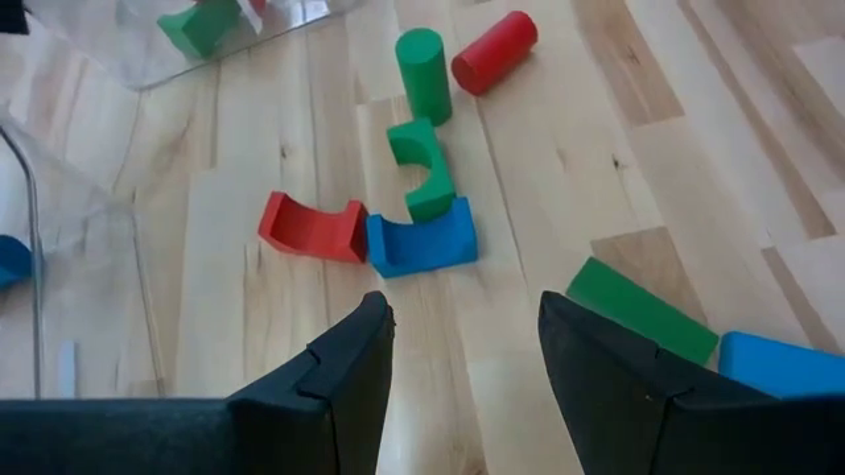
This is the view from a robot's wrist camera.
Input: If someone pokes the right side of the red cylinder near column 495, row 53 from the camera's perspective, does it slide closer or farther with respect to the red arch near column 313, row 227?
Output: Closer.
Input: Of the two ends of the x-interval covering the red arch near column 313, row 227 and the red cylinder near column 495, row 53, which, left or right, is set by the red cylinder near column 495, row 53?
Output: Right.
